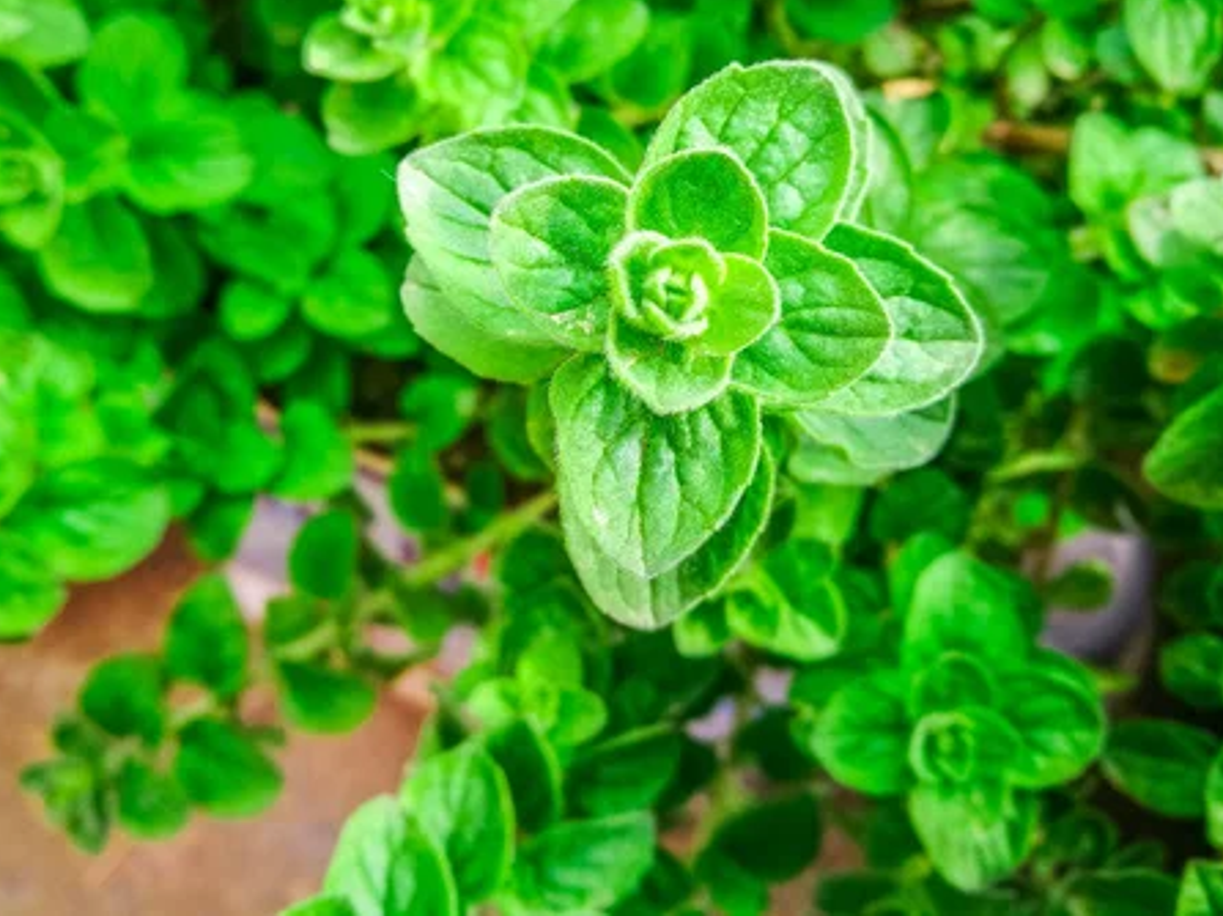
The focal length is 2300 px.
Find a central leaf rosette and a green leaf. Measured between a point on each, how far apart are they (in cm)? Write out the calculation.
Central leaf rosette: pixel (681, 311), depth ≈ 14.1 cm
Green leaf: pixel (470, 204), depth ≈ 14.6 cm
Offset in the image plane ≈ 1.5 cm
Depth offset = 14.6 − 14.1 = 0.5 cm
Total distance = √(offset in the image plane² + depth offset²) = √(1.5² + 0.5²) = 1.6 cm
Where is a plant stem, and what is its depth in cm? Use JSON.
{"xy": [1062, 138], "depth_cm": 24.0}
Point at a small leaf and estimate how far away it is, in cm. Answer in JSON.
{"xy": [648, 467], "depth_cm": 14.5}
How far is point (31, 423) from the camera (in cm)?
21.3
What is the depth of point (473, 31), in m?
0.195
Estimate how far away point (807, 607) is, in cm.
18.3
